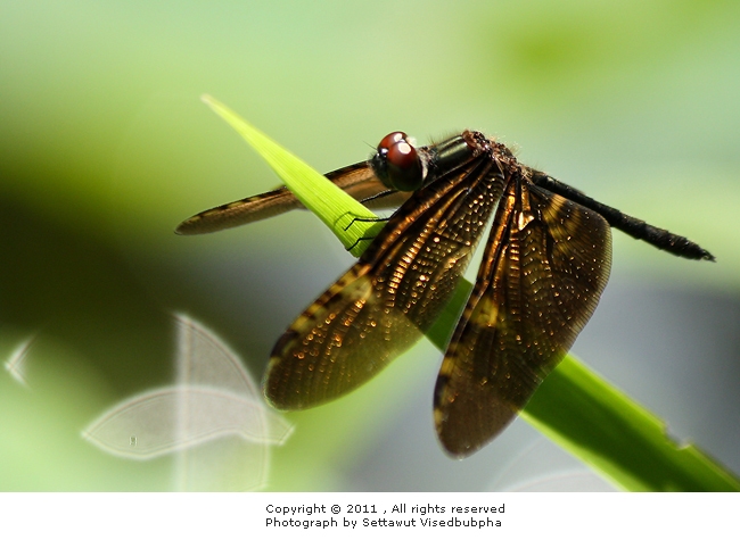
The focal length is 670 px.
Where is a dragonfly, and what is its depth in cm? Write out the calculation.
Pixel: (430, 266)
Endpoints: (276, 343), (695, 243)
Size in pixels = sqrt((695 - 276)**2 + (343 - 243)**2) = 431 px
True size ~ 4.0 cm
Depth = focal length * true size / size in pixels = 670 * 4.0 / 431 = 6.2 cm
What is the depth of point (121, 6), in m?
0.094
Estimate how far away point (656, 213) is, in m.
0.092
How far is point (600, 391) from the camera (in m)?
0.055
